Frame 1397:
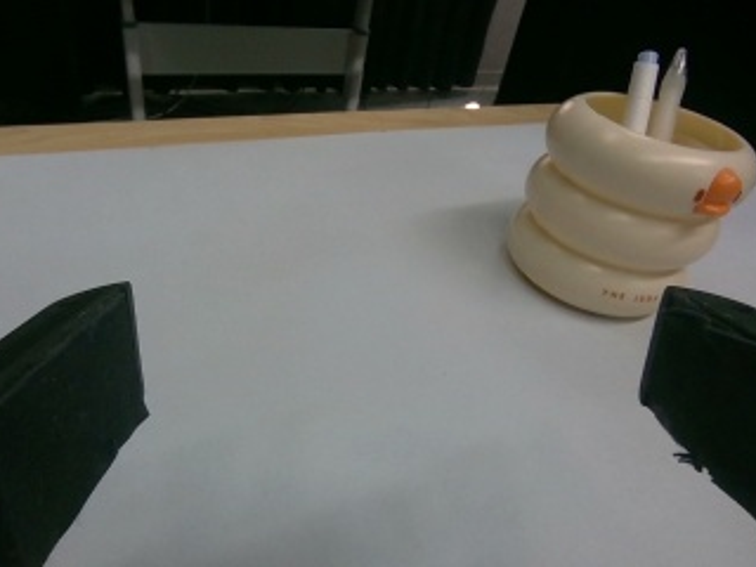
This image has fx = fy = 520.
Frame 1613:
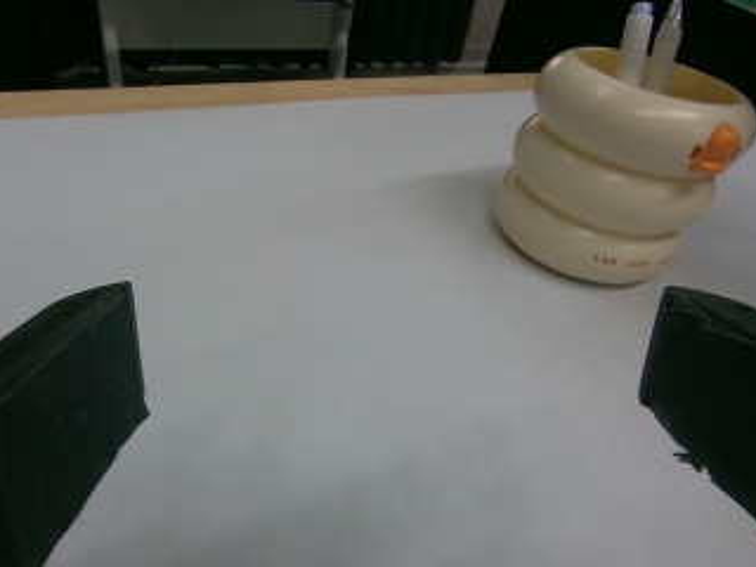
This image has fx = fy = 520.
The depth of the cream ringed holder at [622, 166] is 233mm.
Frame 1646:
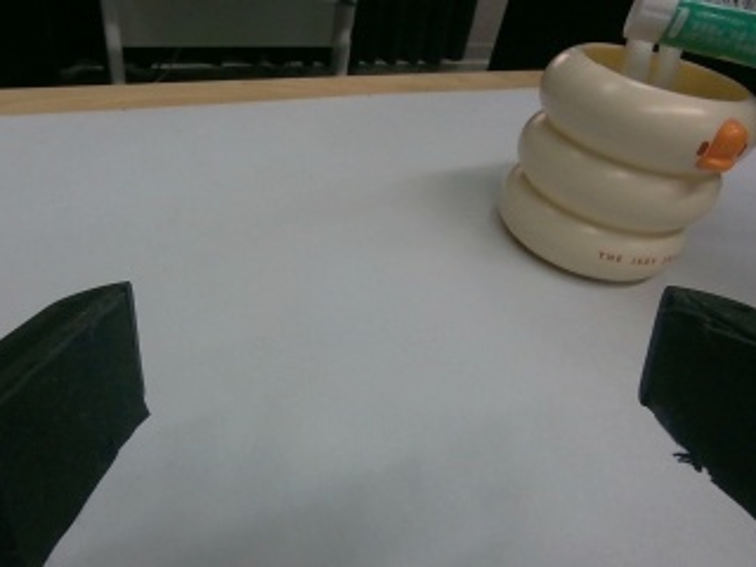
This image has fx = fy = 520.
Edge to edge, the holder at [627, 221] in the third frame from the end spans 97mm.
